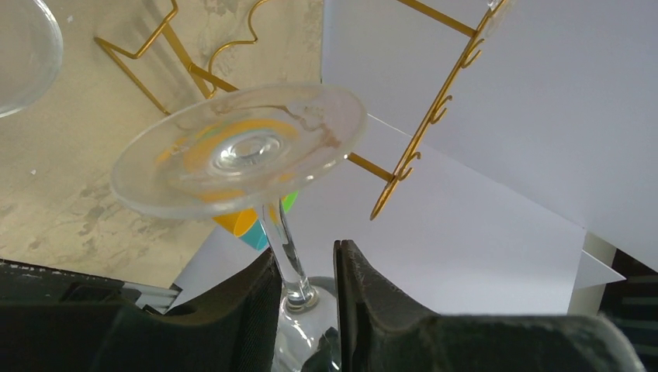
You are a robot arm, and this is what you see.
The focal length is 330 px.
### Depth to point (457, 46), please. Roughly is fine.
The range from the camera to point (457, 46) is 27 inches.

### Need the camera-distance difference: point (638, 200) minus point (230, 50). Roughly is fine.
Relative to the camera, point (638, 200) is deeper than point (230, 50) by 10 inches.

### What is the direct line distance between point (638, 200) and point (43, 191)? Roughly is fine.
The estimated distance from point (43, 191) to point (638, 200) is 45 inches.

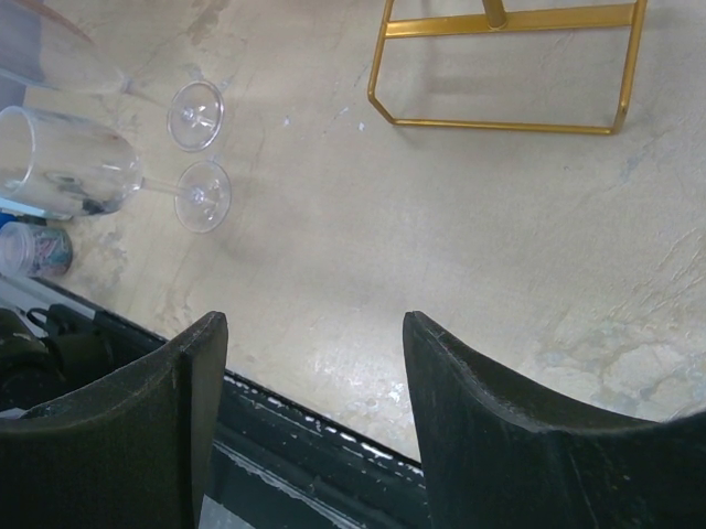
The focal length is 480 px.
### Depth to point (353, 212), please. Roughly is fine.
The range from the camera to point (353, 212) is 15 inches.

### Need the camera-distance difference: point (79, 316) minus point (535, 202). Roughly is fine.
Relative to the camera, point (79, 316) is deeper than point (535, 202) by 7 inches.

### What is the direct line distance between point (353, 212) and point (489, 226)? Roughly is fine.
The estimated distance from point (489, 226) to point (353, 212) is 4 inches.

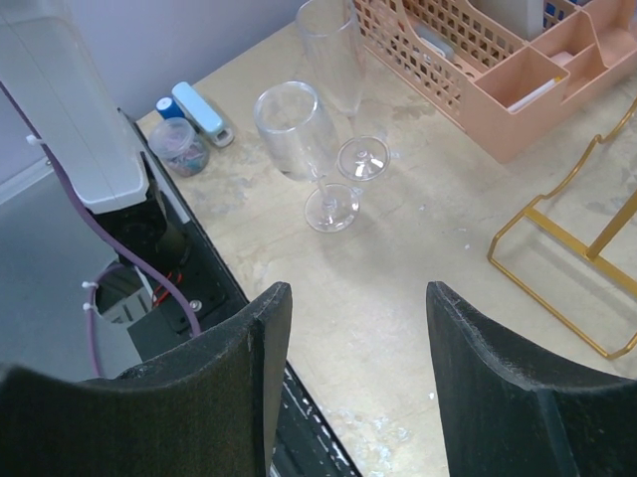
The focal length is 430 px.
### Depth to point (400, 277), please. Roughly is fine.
The range from the camera to point (400, 277) is 19 inches.

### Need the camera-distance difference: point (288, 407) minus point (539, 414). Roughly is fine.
Relative to the camera, point (288, 407) is deeper than point (539, 414) by 15 inches.

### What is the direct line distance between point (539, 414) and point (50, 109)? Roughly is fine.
The estimated distance from point (50, 109) to point (539, 414) is 14 inches.

